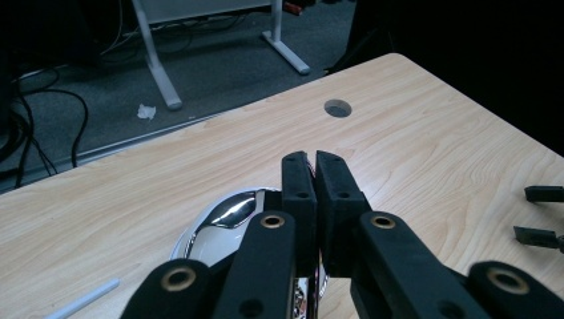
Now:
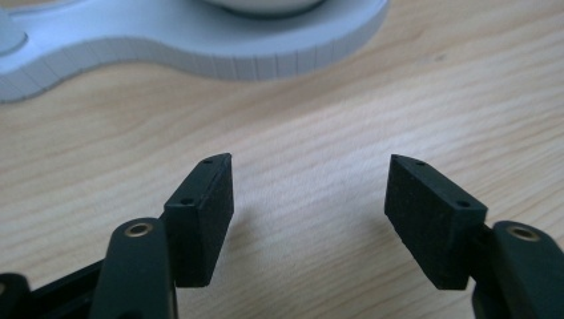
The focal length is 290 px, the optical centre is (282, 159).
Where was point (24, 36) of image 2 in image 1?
out of view
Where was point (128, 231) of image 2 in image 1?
on the gripper
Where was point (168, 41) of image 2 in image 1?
out of view
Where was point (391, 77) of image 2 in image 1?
out of view
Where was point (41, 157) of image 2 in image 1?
out of view
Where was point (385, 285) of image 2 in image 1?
out of view
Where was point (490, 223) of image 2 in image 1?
on the gripper
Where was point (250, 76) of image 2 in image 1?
out of view
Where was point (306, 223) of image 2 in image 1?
out of view
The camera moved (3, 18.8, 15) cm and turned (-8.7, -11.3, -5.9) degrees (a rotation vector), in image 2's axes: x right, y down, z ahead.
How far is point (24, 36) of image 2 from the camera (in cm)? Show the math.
Match in image 1: out of view, so can't triangulate
Depth ~ 15.0 cm
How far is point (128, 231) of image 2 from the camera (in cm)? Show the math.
Match in image 1: it moves with the camera, so can't triangulate
Depth ~ 6.5 cm
